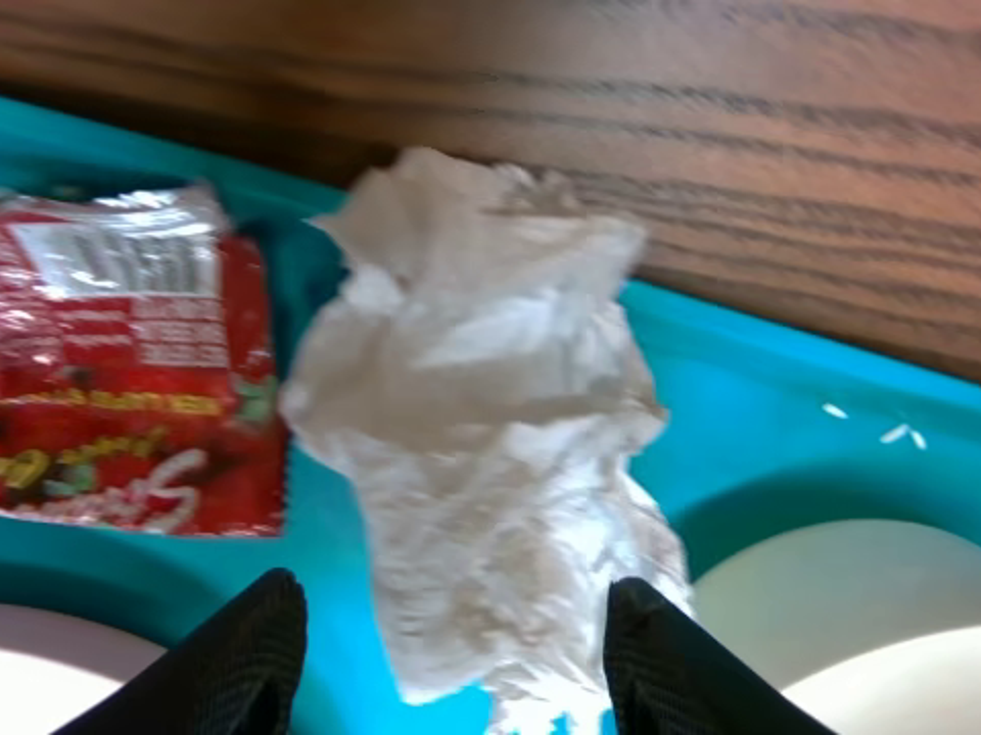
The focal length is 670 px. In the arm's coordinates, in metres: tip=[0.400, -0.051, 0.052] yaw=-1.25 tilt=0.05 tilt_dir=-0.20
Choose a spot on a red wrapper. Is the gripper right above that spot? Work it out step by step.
Red wrapper: pixel (39, 356)
Where the gripper would land: (451, 520)
Offset right in the picture ≈ -0.077 m
Offset up in the picture ≈ 0.020 m
Picture right, in the arm's axes = (cos(yaw), sin(yaw)) = (cos(-1.25), sin(-1.25)) = (0.315, -0.949)
Picture up, in the arm's axes = (-sin(yaw), cos(yaw)) = (0.949, 0.315)
Move = offset right × picture right + offset up × picture up = -0.077 × (0.315, -0.949) + 0.020 × (0.949, 0.315) = (-0.005, 0.079) m
Target = tip + move = (0.400, -0.051) + (-0.005, 0.079) = (0.395, 0.028) m
Length of the move = √((-0.005)² + 0.079²) = 0.079 m
Lined up (within 0.02 m)? 0.079 ≥ 0.02, so no
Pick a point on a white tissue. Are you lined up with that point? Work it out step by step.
White tissue: pixel (471, 399)
Where the gripper would land: (451, 520)
Offset right in the picture ≈ 0.003 m
Offset up in the picture ≈ 0.021 m
Picture right, in the arm's axes = (cos(yaw), sin(yaw)) = (cos(-1.25), sin(-1.25)) = (0.315, -0.949)
Picture up, in the arm's axes = (-sin(yaw), cos(yaw)) = (0.949, 0.315)
Move = offset right × picture right + offset up × picture up = 0.003 × (0.315, -0.949) + 0.021 × (0.949, 0.315) = (0.021, 0.004) m
Target = tip + move = (0.400, -0.051) + (0.021, 0.004) = (0.421, -0.047) m
Length of the move = √(0.021² + 0.004²) = 0.021 m
Lined up (within 0.02 m)? 0.021 ≥ 0.02, so no
